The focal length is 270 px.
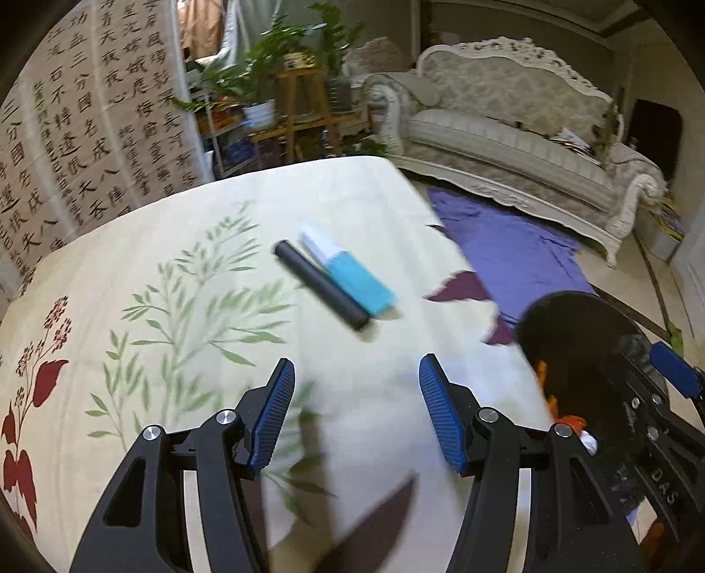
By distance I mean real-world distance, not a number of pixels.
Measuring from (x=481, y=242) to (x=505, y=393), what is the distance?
1217 mm

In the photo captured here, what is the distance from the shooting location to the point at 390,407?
124mm

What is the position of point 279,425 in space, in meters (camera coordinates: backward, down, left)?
(-0.091, 0.049, 0.029)

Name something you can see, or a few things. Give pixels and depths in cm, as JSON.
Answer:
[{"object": "floral tablecloth", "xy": [176, 317], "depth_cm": 16.5}, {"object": "black tube", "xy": [320, 284], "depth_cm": 16.9}]

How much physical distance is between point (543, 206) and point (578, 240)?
349 mm

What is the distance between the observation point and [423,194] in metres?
1.488

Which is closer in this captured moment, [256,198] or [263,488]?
[263,488]

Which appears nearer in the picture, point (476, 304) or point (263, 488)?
point (263, 488)

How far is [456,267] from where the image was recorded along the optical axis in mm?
184

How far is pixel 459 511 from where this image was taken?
0.086 m

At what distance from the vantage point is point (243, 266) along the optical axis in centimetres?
19.6

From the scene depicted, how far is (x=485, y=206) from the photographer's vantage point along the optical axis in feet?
4.568

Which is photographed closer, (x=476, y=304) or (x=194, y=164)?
(x=476, y=304)

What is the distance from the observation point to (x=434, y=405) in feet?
0.315

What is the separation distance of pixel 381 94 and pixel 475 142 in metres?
0.617

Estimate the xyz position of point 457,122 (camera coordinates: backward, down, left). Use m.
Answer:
(-1.185, -0.956, -0.552)

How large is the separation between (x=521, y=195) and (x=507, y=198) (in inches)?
3.46

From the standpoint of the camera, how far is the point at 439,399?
0.296 feet
